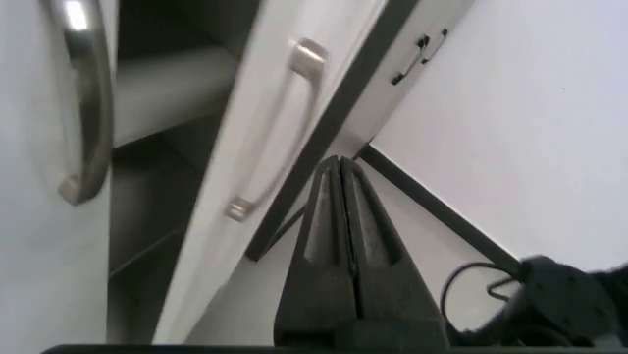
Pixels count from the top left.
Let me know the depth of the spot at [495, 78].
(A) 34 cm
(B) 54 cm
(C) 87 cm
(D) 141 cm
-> (C)
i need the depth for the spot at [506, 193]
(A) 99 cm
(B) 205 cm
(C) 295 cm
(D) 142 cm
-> (A)
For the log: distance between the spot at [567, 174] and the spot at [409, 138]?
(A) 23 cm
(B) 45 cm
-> (B)
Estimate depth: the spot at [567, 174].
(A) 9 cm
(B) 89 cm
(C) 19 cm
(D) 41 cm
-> (B)
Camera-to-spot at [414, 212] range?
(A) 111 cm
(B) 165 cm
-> (A)
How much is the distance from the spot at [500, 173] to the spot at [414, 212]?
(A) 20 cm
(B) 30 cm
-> (B)
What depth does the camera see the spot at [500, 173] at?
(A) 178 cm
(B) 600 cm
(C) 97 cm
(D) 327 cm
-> (C)
